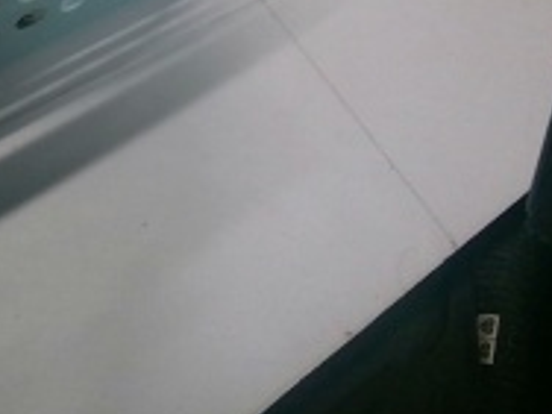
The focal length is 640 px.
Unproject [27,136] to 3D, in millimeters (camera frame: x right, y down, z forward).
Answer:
(-72, -20, 177)

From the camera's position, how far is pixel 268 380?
180mm

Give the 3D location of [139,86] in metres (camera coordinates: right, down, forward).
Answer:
(-0.043, -0.038, 0.196)

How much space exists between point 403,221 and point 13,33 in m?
0.133

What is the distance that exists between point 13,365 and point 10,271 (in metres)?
0.024

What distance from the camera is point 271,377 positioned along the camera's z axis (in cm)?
18.1

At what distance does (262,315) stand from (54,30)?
4.11 inches

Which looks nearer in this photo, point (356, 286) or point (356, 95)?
point (356, 286)

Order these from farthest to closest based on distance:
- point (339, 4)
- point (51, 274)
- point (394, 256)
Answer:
point (339, 4)
point (394, 256)
point (51, 274)

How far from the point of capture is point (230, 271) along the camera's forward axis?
0.187 metres

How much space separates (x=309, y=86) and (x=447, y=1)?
0.078 m

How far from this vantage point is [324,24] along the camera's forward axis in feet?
0.760

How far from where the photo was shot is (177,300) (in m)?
0.178

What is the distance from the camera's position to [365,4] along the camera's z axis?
0.242 m

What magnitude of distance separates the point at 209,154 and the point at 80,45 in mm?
54

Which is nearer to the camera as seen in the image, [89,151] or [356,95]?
[89,151]

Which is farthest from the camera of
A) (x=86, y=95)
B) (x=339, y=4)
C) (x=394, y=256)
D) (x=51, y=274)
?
(x=339, y=4)

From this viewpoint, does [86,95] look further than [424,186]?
No

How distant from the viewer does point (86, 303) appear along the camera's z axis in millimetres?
169

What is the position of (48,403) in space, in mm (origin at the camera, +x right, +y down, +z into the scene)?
(-57, 49, 157)

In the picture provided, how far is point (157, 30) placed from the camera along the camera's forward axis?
20.5 cm

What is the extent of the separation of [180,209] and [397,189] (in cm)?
7.4

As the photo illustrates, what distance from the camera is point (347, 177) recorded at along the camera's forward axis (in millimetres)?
212
